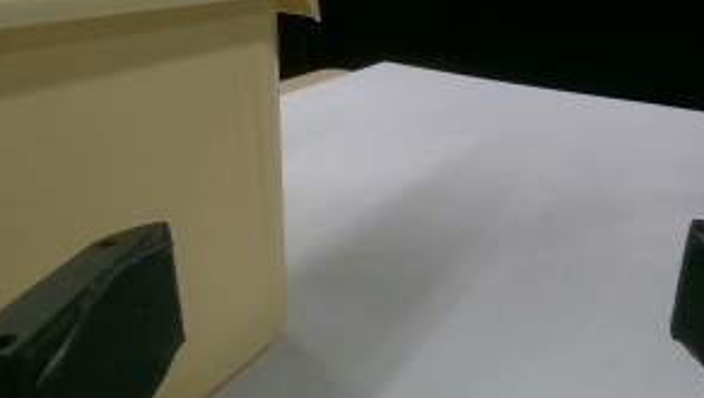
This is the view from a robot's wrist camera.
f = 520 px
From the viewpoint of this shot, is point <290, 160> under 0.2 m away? No
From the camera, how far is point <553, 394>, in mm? 206 mm
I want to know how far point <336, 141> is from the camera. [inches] 18.2 in
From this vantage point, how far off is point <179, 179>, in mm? 165 mm
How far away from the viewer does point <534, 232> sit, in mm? 320 mm
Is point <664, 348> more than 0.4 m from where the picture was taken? No
